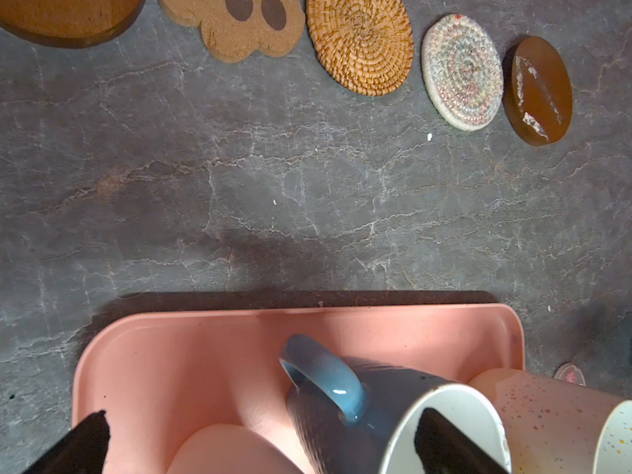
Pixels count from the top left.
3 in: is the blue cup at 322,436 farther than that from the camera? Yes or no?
yes
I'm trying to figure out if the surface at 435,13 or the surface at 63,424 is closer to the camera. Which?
the surface at 63,424
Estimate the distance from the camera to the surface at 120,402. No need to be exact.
roughly 6 in
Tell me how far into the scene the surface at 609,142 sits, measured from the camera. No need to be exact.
roughly 19 in
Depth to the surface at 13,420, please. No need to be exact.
roughly 5 in
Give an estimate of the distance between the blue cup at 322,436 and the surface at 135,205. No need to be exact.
roughly 6 in
